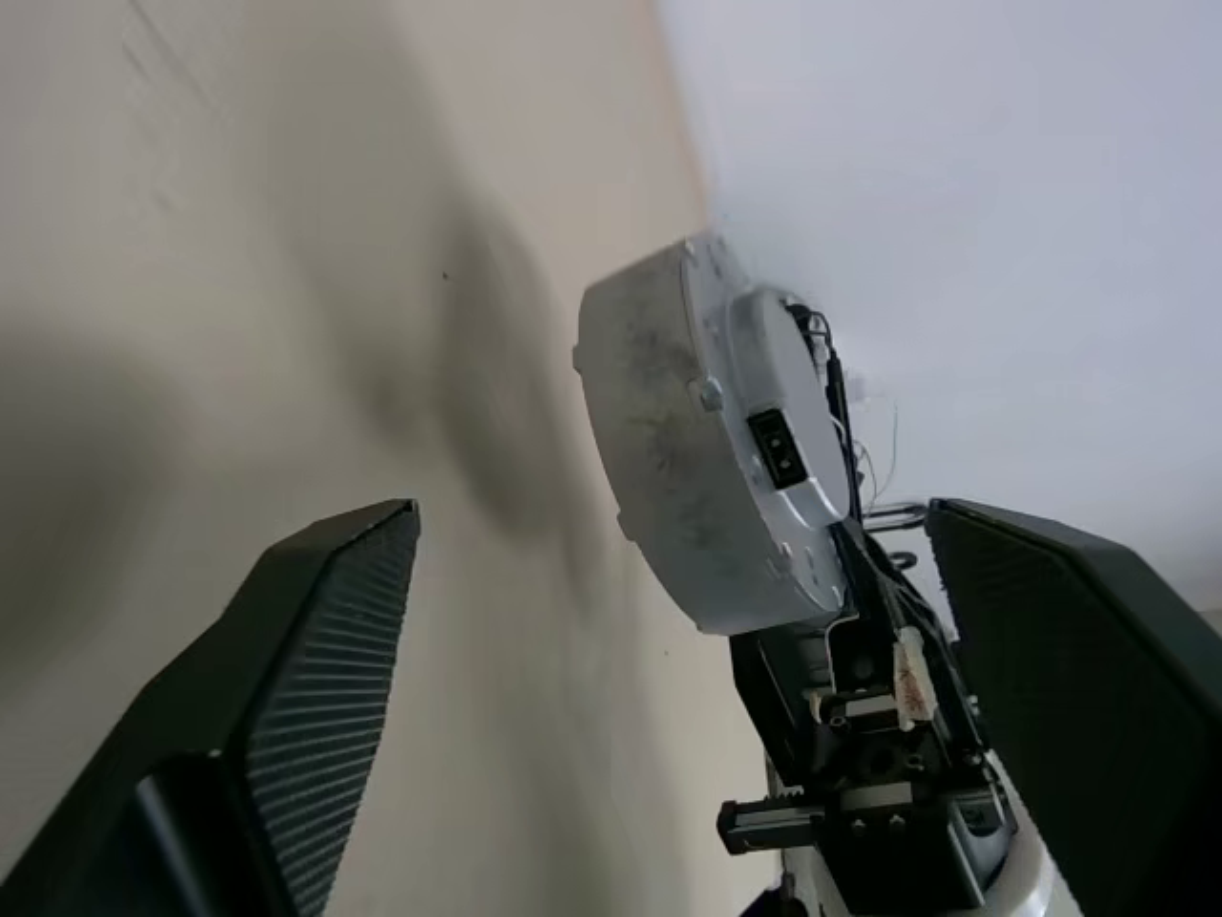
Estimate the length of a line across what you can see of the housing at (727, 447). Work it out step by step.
Physical size ≈ 7.5 cm
Edge pixels: (671, 247), (777, 626)
Apparent size = √((777 - 671)² + (626 - 247)²) = 394 px
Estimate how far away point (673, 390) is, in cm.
13.2
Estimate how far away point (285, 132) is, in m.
0.138
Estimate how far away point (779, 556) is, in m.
0.131
